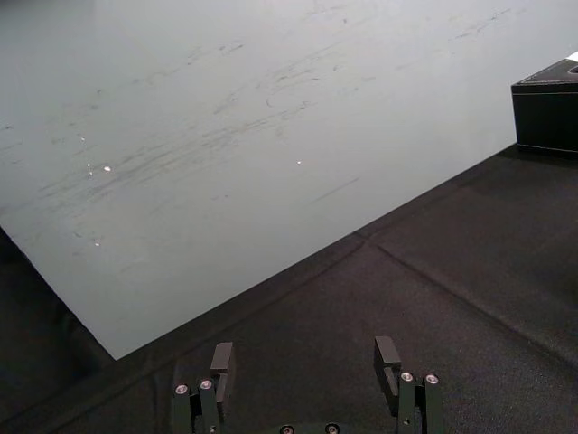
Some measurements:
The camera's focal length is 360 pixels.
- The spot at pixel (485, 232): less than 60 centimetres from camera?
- Yes
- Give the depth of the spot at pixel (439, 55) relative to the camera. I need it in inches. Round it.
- 28 inches
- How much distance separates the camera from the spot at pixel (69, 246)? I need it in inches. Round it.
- 25 inches
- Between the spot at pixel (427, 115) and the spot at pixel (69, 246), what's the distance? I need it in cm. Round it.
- 74 centimetres
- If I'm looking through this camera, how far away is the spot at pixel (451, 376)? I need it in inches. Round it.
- 12 inches
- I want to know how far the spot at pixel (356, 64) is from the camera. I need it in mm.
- 671 millimetres
